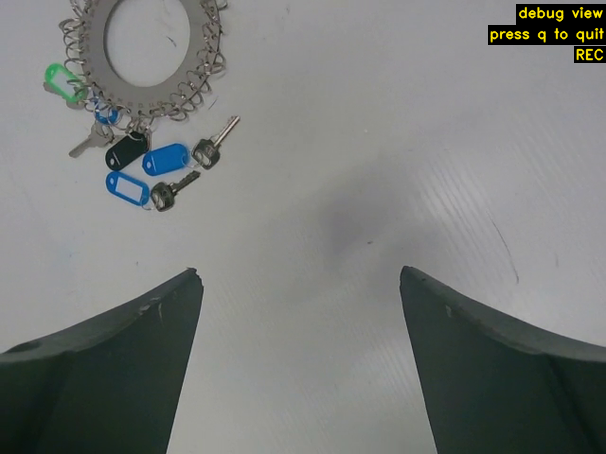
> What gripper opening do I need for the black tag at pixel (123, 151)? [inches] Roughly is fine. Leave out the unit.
1
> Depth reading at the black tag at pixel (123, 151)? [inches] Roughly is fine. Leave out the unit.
13
